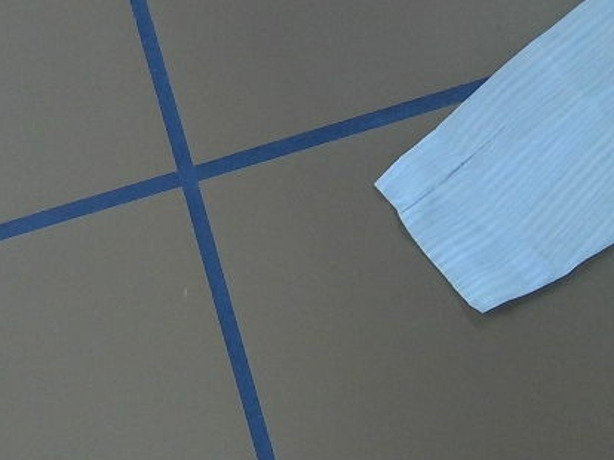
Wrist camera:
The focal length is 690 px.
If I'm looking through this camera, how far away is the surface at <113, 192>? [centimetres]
roughly 41.9 centimetres
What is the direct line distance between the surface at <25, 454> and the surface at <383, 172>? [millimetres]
roughly 272 millimetres
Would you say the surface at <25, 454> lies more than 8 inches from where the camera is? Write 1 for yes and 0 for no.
1
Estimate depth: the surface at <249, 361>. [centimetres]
roughly 40.4 centimetres
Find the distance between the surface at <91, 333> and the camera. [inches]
roughly 16.1 inches
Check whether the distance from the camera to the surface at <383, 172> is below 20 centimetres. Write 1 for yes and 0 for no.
0
